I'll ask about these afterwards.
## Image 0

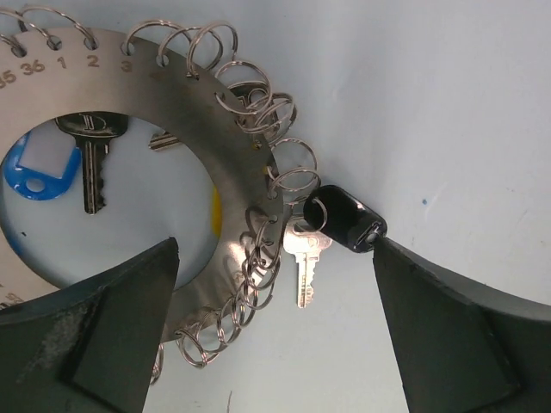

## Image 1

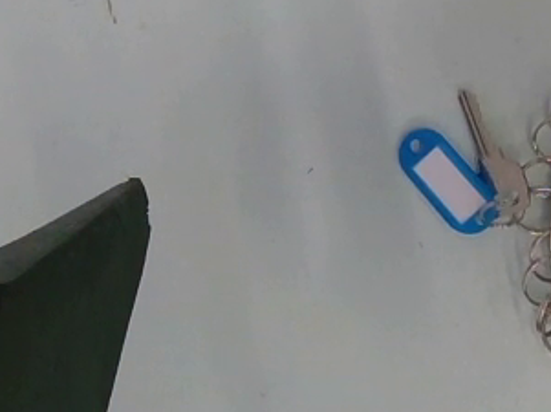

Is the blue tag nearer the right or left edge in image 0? left
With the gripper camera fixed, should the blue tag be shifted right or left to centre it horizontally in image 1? left
